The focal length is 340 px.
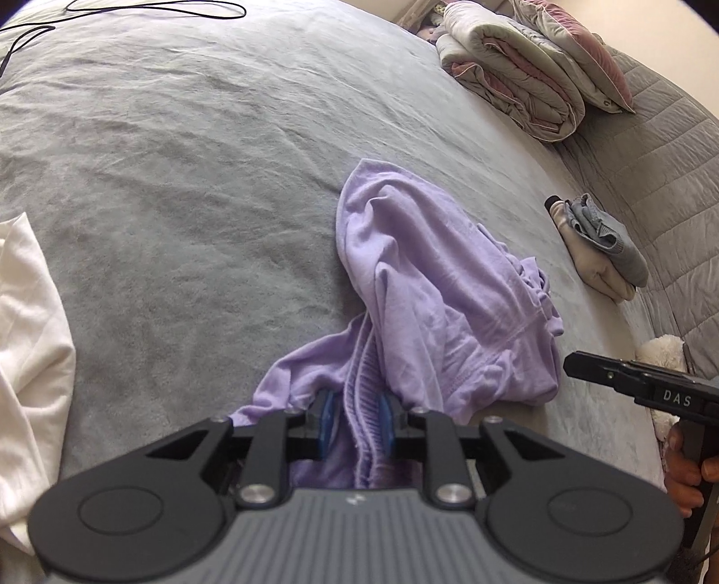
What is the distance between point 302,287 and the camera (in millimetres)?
197

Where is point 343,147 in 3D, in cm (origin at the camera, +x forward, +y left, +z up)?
(29.2, 1.1, 16.2)

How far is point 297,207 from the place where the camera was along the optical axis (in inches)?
8.77

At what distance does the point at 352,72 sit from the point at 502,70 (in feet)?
2.184

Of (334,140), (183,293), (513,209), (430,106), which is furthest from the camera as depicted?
(430,106)

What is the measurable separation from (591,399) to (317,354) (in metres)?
0.335

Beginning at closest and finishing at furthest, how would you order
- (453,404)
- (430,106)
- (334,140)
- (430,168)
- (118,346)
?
(118,346) → (453,404) → (334,140) → (430,168) → (430,106)

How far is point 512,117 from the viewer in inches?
33.36

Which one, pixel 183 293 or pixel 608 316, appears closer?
pixel 183 293

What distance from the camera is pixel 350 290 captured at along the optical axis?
212 mm

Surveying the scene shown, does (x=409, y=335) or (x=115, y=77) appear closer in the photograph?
(x=409, y=335)

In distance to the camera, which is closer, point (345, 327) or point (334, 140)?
point (345, 327)

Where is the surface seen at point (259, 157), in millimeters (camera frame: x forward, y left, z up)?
(231, 73, 124)

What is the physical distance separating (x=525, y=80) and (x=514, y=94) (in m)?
0.065

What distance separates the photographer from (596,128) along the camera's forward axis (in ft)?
2.715

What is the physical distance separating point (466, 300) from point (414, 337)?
0.254ft

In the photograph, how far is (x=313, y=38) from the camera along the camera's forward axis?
0.446 meters

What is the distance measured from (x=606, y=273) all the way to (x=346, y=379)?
537 mm

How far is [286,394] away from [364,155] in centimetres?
25.0

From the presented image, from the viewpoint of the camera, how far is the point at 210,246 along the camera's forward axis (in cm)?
17.7

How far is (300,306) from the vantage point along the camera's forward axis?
0.188 m

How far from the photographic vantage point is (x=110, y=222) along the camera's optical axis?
14.8 cm

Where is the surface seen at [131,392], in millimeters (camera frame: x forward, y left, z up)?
(122, 98, -33)
